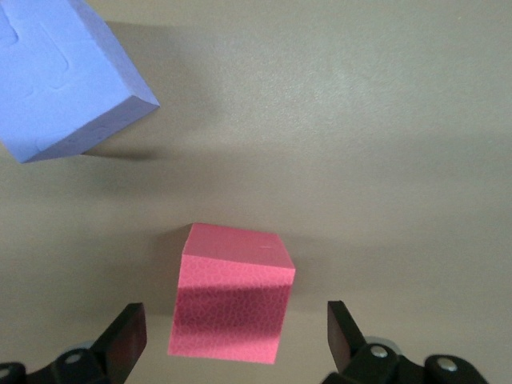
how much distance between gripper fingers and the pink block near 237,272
Approximately 18 millimetres.
